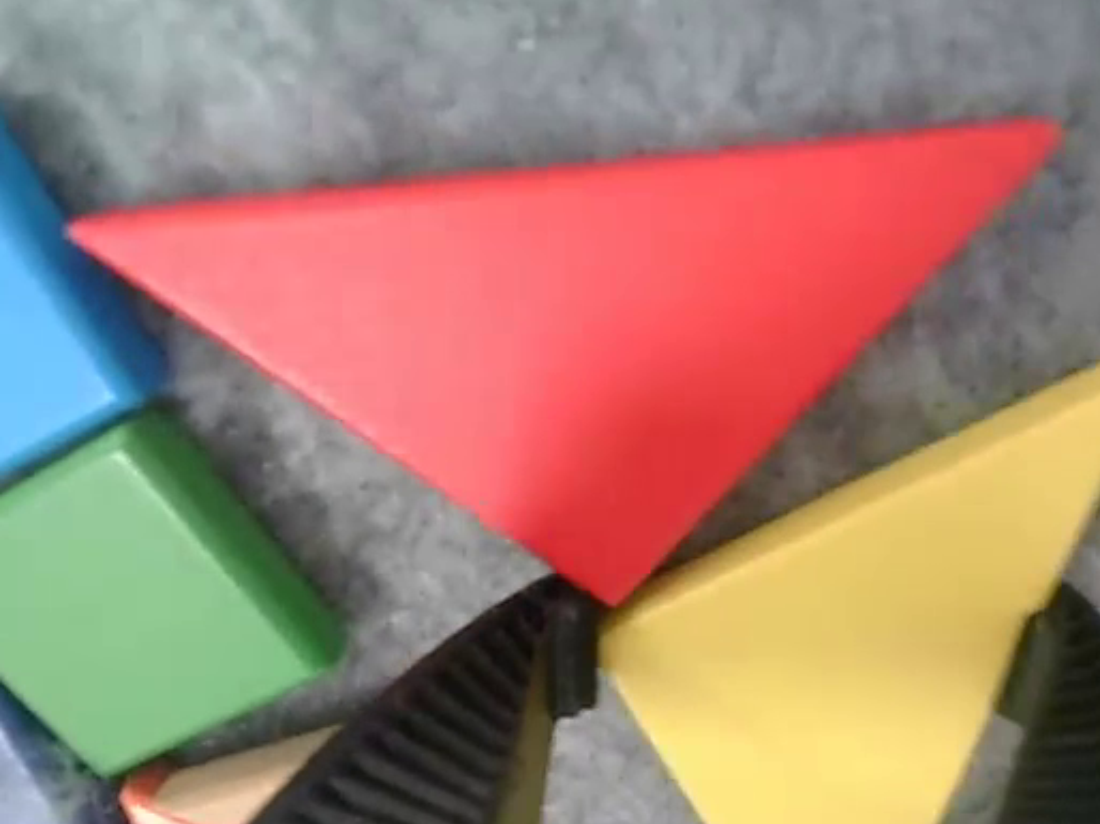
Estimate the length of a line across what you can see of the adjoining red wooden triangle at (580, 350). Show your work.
Real span ≈ 4.8 cm
Edges: (562, 167), (605, 600)
Apparent span = √((605 - 562)² + (600 - 167)²) = 435 px
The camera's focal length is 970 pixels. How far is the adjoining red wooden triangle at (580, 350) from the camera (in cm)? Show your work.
Depth = focal length × real span / apparent span = 970 × 4.8 / 435 = 10.7 cm
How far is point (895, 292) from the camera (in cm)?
9.9
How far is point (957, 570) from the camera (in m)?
0.112
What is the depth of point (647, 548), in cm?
10.9
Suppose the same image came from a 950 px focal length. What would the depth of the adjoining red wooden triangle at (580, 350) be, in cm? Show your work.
Depth = focal length × real span / apparent span = 950 × 4.8 / 435 = 10.5 cm
